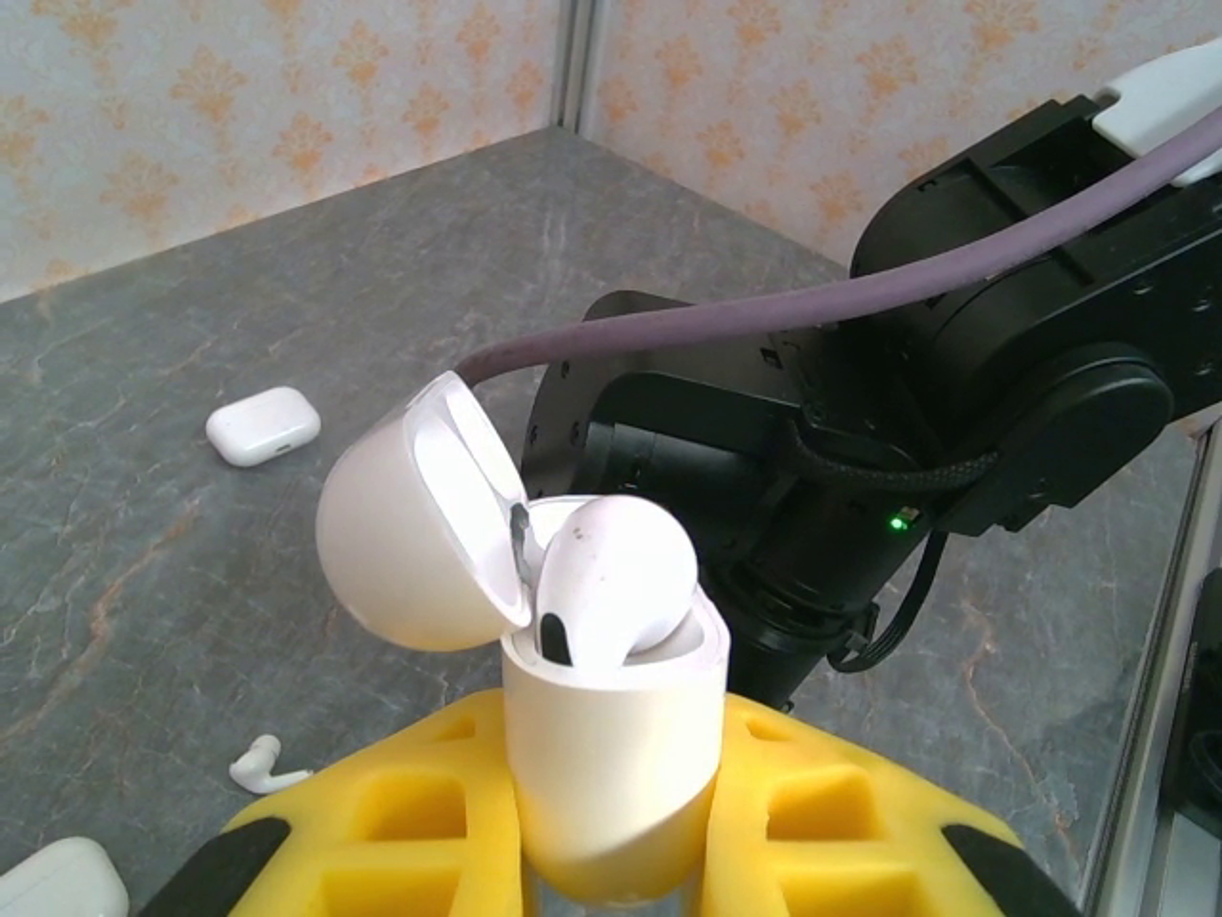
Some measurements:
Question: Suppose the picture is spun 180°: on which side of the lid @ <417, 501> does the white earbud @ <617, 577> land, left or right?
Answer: Left

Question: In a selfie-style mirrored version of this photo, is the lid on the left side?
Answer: No

